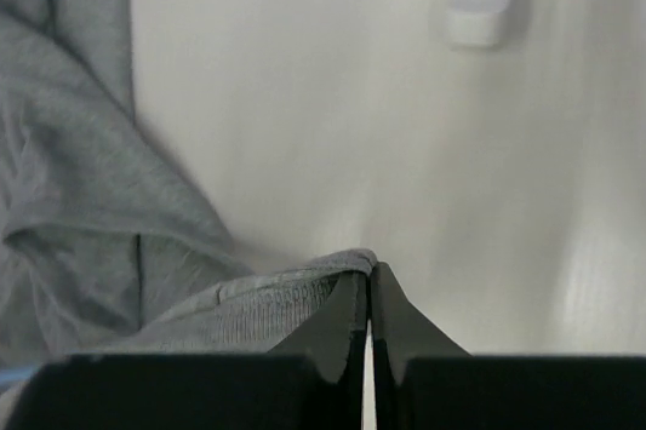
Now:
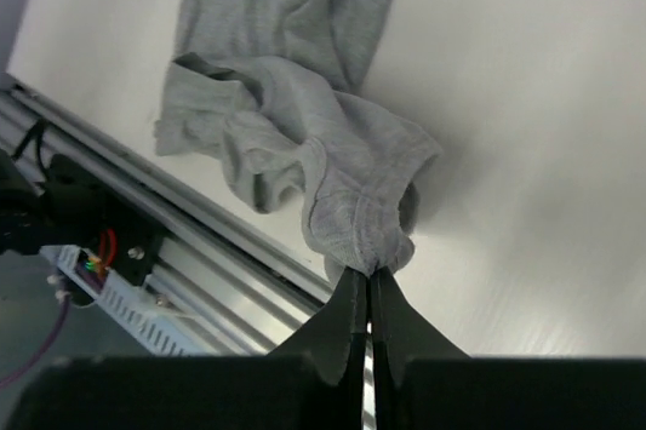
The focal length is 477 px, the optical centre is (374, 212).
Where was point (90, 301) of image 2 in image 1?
out of view
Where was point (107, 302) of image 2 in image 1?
out of view
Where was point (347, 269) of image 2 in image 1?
on the gripper
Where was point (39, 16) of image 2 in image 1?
out of view
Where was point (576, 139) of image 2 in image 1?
hidden
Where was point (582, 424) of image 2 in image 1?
on the gripper
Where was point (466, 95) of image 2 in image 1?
hidden
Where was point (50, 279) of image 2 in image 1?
out of view
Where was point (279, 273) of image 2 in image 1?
out of view
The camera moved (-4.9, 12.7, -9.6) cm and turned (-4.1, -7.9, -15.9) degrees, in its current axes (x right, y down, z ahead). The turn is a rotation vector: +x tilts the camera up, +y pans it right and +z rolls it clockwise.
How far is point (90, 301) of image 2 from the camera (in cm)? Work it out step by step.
Same point in image 1: out of view, so can't triangulate
Estimated depth: about 51.4 cm
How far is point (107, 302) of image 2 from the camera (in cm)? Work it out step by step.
Same point in image 1: out of view, so can't triangulate
Estimated depth: about 50.0 cm
